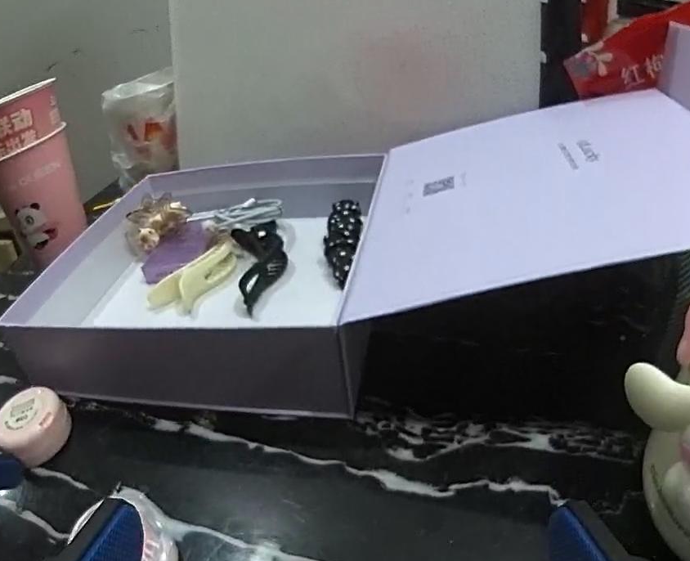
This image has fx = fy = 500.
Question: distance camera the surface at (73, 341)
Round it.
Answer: 10 inches

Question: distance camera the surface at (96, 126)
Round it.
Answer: 30 inches

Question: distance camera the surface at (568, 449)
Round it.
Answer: 8 inches

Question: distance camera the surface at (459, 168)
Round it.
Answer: 12 inches

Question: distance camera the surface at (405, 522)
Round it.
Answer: 7 inches

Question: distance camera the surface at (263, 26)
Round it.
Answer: 16 inches

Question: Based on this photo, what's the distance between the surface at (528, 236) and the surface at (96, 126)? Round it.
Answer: 31 inches

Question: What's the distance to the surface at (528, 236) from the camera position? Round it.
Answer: 8 inches

